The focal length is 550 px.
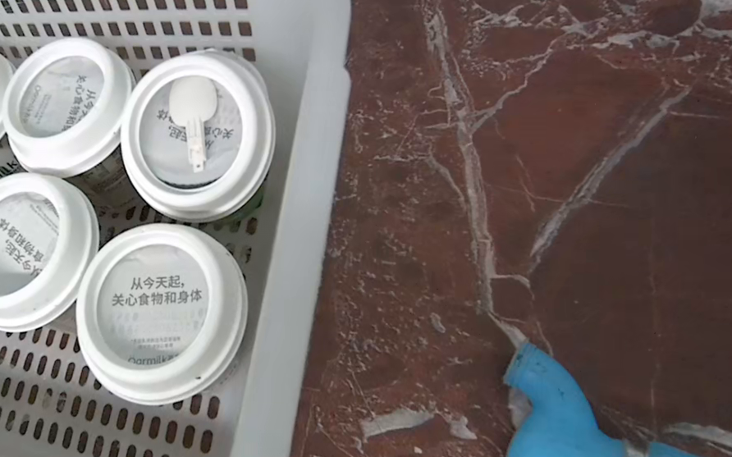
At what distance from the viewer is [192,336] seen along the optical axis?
0.697 feet

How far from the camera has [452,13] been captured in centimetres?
36.7

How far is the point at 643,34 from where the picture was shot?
355mm

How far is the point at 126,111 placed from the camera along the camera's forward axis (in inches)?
9.24

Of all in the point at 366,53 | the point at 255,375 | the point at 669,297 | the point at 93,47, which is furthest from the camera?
the point at 366,53

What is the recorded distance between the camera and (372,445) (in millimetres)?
270

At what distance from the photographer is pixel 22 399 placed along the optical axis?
268mm

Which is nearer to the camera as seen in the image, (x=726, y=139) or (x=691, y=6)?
(x=726, y=139)

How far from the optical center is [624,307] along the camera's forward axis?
11.73 inches

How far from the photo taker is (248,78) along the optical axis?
247 mm

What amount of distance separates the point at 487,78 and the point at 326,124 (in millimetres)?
161

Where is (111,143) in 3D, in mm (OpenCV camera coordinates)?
(-123, -40, 249)

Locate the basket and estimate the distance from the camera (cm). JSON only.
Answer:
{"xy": [313, 57], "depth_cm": 22.7}

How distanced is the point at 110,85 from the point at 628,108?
0.859 feet

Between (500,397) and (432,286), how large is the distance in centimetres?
5.6

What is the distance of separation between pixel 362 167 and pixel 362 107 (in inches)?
1.47

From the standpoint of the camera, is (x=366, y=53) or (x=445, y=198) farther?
(x=366, y=53)

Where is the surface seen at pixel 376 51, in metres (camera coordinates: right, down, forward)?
(0.001, -0.099, 0.358)
